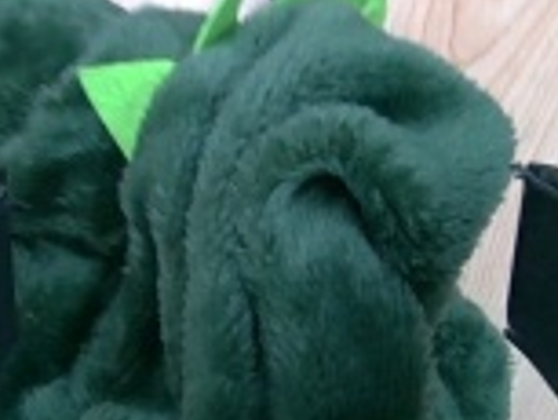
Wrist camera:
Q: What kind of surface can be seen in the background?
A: It is a light surface with a wood-grain look.
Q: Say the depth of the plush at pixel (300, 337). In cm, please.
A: 8.1 cm
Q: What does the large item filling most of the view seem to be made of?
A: Soft, fuzzy plush fabric
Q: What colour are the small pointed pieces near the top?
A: Bright lime green
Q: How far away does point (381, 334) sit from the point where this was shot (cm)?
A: 8.1 cm
